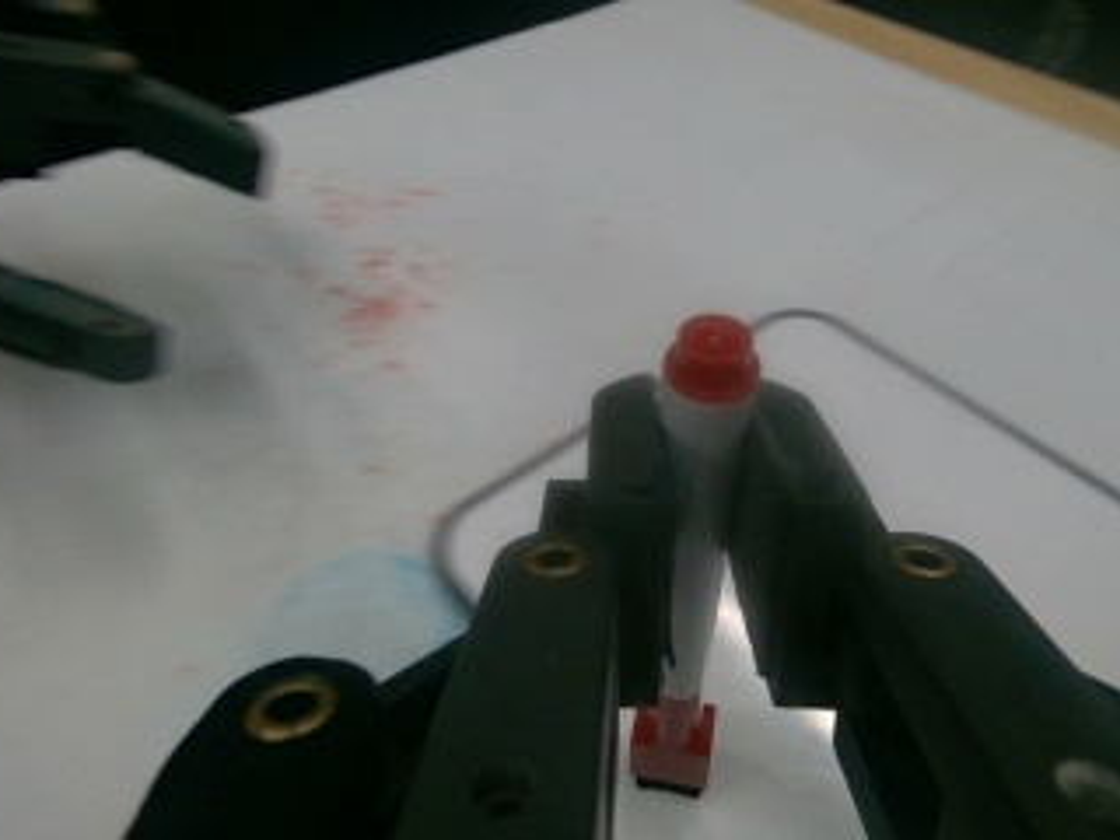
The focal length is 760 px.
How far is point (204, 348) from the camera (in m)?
0.261
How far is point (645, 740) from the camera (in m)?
0.148
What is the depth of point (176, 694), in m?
0.179
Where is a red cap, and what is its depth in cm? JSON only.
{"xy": [712, 365], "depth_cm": 8.8}
